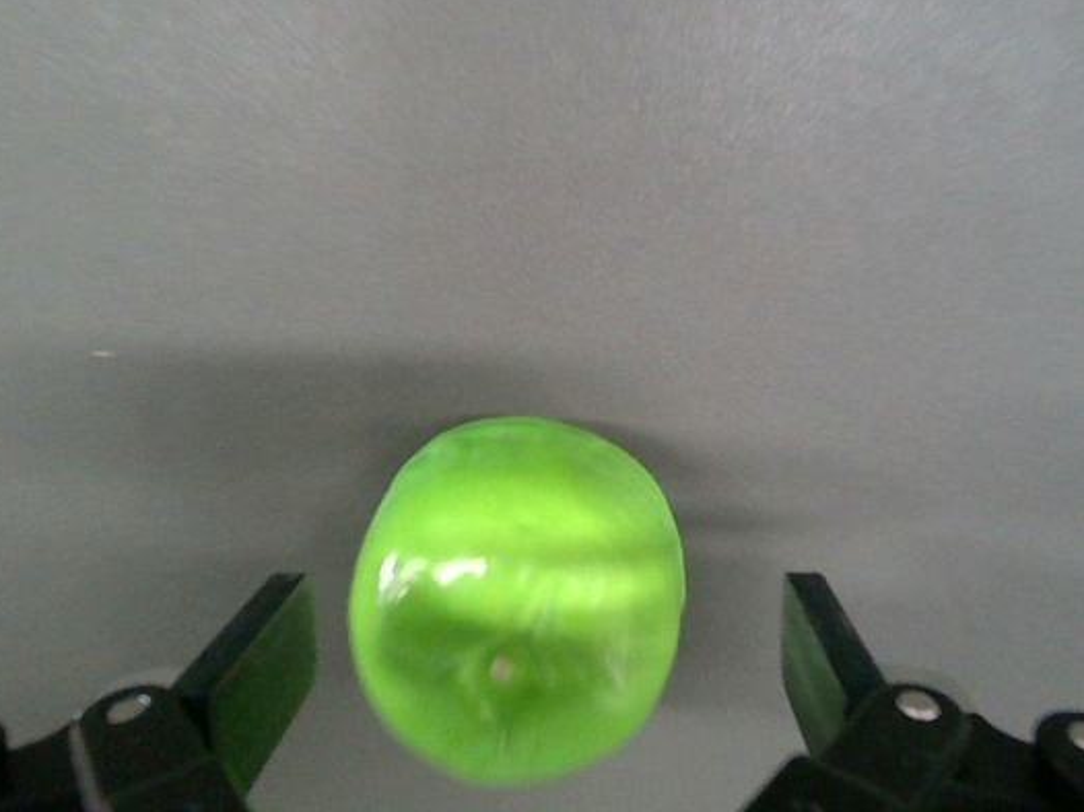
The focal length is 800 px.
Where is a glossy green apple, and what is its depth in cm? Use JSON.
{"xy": [518, 594], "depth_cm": 15.7}
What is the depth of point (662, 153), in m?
0.22
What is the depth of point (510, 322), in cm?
22.1
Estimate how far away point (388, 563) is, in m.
0.17
